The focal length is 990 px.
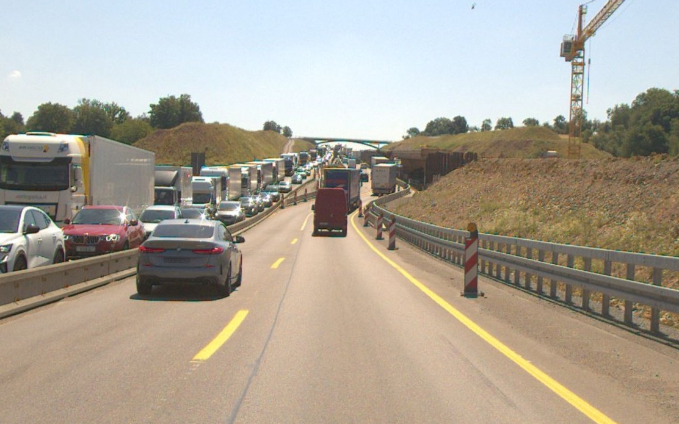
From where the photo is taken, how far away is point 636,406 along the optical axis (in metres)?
8.54

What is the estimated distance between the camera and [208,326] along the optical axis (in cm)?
1380

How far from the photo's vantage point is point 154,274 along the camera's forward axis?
17405mm

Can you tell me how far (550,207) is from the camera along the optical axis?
50726mm

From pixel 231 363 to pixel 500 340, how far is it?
14.0 feet

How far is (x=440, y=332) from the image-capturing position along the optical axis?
13.9m

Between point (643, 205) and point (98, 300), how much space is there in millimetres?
26563

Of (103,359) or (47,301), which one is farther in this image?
(47,301)

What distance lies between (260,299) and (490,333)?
5.86m

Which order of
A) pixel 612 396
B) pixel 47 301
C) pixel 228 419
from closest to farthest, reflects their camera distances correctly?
pixel 228 419
pixel 612 396
pixel 47 301

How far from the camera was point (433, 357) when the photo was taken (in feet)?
36.9

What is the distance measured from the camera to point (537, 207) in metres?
51.3

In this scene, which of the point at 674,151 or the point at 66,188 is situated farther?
the point at 674,151

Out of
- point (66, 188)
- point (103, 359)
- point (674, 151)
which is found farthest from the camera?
point (674, 151)

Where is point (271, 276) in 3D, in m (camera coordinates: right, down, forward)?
(-1.72, 1.55, 24.77)

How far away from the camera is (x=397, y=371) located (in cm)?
1018

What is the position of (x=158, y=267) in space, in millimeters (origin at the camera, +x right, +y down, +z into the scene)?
(-3154, 920, 17184)

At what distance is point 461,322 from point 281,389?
6.74 m

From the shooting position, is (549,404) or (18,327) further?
(18,327)

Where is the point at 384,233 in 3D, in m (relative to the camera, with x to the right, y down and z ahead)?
(2.51, 1.12, 54.65)

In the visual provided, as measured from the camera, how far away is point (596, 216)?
42480mm

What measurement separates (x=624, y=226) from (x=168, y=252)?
79.6ft

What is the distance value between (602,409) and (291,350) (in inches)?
167
